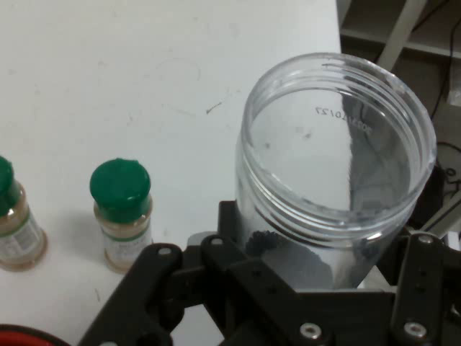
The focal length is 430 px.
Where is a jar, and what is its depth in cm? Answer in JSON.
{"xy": [120, 182], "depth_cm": 26.5}
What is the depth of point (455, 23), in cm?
109.5
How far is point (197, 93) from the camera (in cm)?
45.4
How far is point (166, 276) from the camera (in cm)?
12.9
